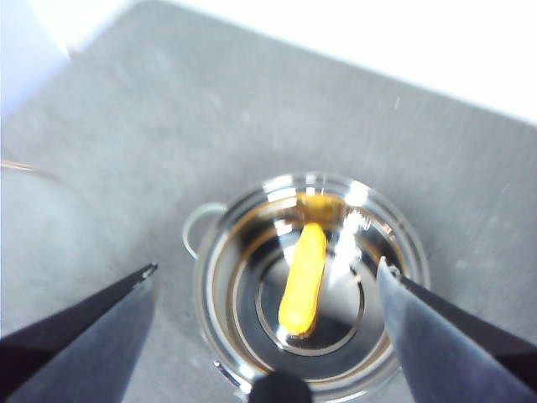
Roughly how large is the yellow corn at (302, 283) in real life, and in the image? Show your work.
True size ~ 13.6 cm
Opposite edges: (293, 335), (313, 223)
Size in the image = sqrt((313 - 293)**2 + (335 - 223)**2) = 114 px
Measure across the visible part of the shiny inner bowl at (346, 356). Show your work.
True size ~ 23.2 cm
Opposite edges: (294, 373), (331, 177)
Size in the image = sqrt((331 - 294)**2 + (373 - 177)**2) = 199 px
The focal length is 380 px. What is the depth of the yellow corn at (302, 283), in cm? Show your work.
Distance from the camera = focal length * true size / size in the image = 380 * 13.6 / 114 = 45.3 cm
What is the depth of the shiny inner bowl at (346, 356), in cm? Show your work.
Distance from the camera = focal length * true size / size in the image = 380 * 23.2 / 199 = 44.3 cm
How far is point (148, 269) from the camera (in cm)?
12.3
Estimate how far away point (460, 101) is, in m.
0.628
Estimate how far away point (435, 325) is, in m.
0.097
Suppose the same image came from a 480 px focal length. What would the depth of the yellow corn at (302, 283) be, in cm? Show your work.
Distance from the camera = focal length * true size / size in the image = 480 * 13.6 / 114 = 57.3 cm
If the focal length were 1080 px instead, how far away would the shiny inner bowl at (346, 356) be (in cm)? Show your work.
Distance from the camera = focal length * true size / size in the image = 1080 * 23.2 / 199 = 125.9 cm
